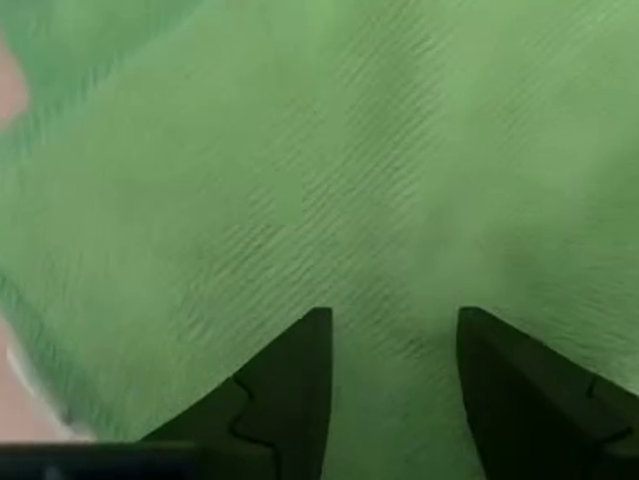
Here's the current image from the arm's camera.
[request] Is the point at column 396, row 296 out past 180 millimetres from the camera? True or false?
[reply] False.
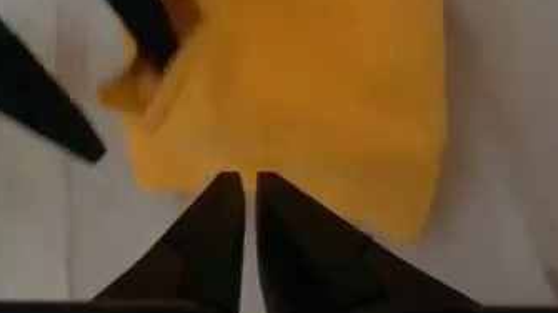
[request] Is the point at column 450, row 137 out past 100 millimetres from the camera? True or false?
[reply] True.
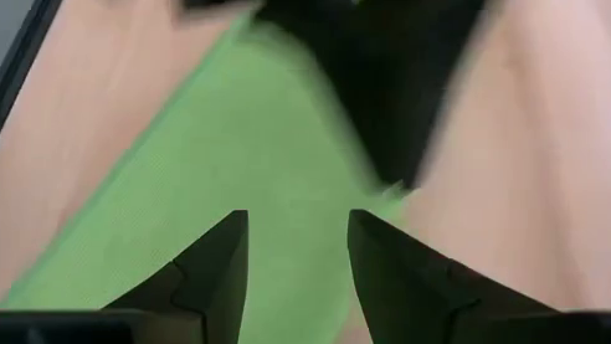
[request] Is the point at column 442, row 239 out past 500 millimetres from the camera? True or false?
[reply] False.
